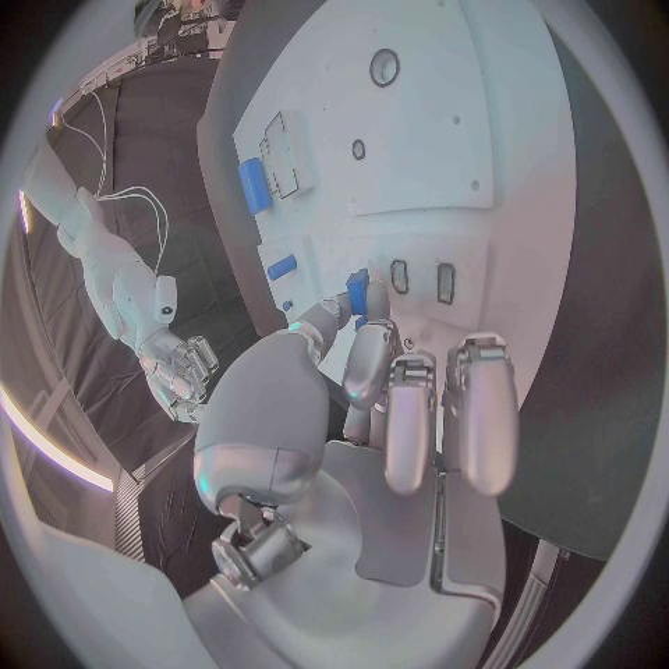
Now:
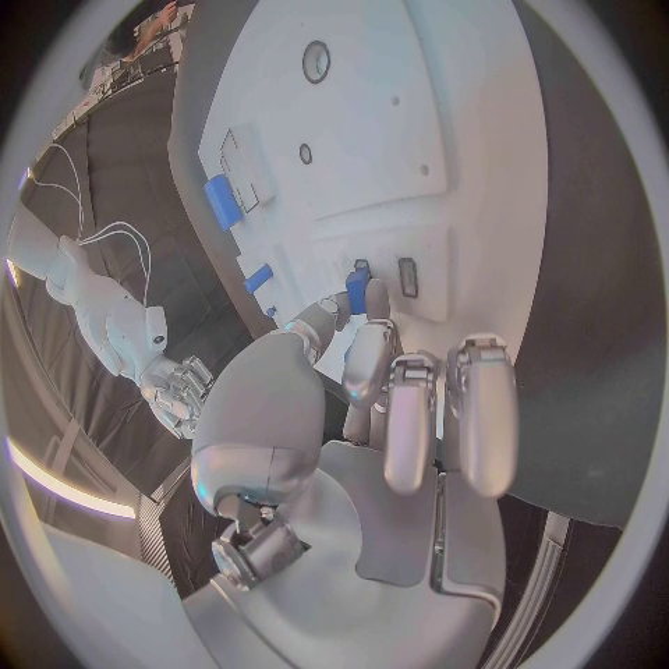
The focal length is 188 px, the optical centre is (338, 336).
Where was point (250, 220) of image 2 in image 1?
[280, 209]
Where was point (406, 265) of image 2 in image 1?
[445, 271]
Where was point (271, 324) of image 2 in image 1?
[281, 320]
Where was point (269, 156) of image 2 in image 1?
[315, 147]
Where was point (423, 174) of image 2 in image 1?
[473, 189]
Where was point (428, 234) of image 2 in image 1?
[470, 244]
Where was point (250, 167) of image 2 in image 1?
[294, 153]
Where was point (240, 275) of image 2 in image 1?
[258, 264]
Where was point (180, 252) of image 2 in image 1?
[194, 236]
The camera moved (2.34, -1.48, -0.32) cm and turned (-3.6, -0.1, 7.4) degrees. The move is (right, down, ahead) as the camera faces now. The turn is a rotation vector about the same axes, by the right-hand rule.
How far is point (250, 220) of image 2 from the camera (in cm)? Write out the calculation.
In image 1: (280, 209)
Lens distortion: too large to triangulate
Depth by eye ≈ 22.4 cm
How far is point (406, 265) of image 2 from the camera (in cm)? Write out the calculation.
In image 1: (445, 271)
Lens distortion: too large to triangulate
Depth by eye ≈ 11.3 cm
